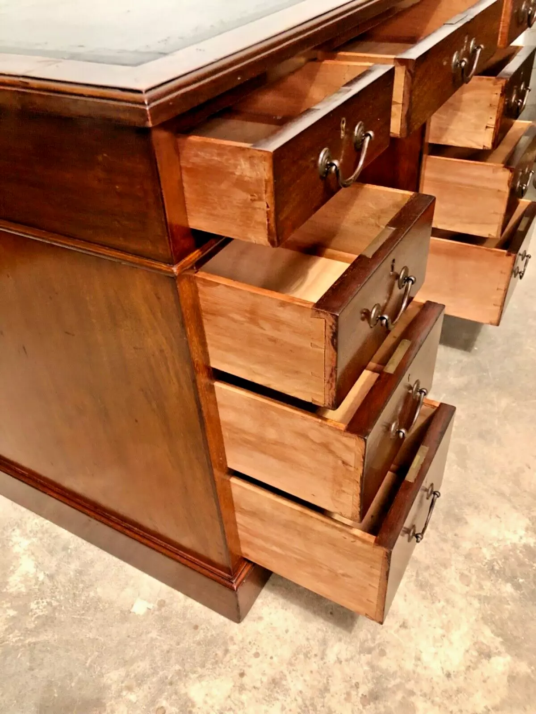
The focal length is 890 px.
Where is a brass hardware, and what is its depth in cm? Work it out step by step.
Position in the image: (335, 163)
Opposite edges: (324, 178), (370, 131)
Span in pixels = sqrt((370 - 324)^2 + (178 - 131)^2) = 66 px
Real span ≈ 7.7 cm
Distance = focal length * real span / span in pixels = 890 * 7.7 / 66 = 103.8 cm
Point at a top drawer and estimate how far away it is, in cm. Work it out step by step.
Position in the image: (284, 149)
Opposite edges: (188, 216), (391, 76)
Span in pixels = sqrt((391 - 188)^2 + (216 - 76)^2) = 247 px
Real span ≈ 27.4 cm
Distance = focal length * real span / span in pixels = 890 * 27.4 / 247 = 98.7 cm
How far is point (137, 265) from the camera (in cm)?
103.6
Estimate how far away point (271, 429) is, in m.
1.162
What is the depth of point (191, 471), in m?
1.260
